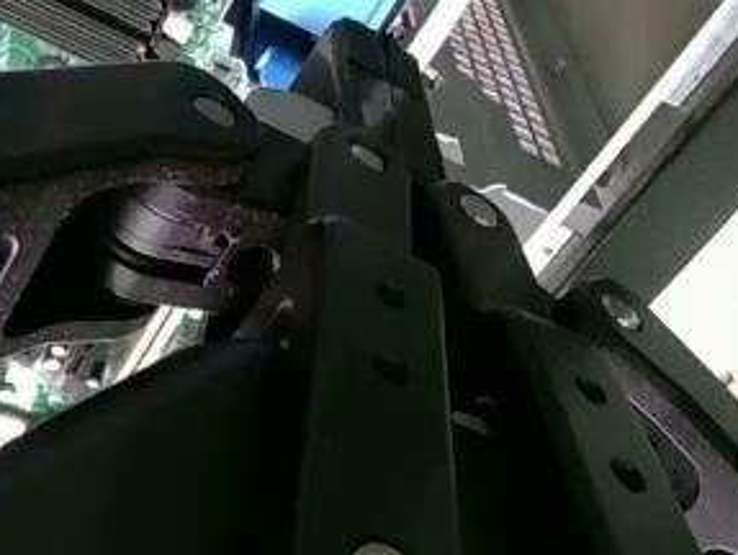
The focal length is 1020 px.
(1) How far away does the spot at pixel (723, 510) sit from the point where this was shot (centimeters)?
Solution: 11.0 centimeters.
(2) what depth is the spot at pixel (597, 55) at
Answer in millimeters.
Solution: 266 millimeters.
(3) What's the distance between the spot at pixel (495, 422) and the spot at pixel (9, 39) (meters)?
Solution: 0.286 meters.
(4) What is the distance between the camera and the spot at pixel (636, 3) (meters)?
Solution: 0.258 meters.
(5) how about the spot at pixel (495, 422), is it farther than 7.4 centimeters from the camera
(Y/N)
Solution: Y.
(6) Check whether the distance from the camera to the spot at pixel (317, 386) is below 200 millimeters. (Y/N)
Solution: Y.
